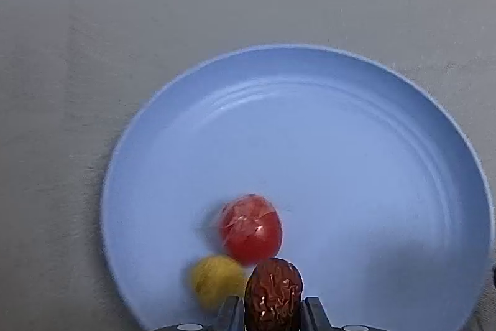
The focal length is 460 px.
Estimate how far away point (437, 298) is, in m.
0.215
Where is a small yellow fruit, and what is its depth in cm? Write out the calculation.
Location: (215, 279)
Endpoints: (193, 295), (240, 264)
Size in the image = √((240 − 193)² + (295 − 264)²) = 56 px
Actual size ≈ 2.6 cm
Depth = focal length × actual size ÷ size in the image = 460 × 2.6 ÷ 56 = 21.4 cm
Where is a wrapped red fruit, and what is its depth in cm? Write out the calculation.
Location: (251, 230)
Endpoints: (221, 241), (279, 217)
Size in the image = √((279 − 221)² + (241 − 217)²) = 63 px
Actual size ≈ 2.9 cm
Depth = focal length × actual size ÷ size in the image = 460 × 2.9 ÷ 63 = 21.2 cm
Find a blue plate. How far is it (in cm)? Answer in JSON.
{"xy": [350, 129], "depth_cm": 26.1}
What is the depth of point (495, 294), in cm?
22.5
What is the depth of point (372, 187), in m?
0.246
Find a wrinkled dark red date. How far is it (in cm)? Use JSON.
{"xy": [274, 302], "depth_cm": 14.4}
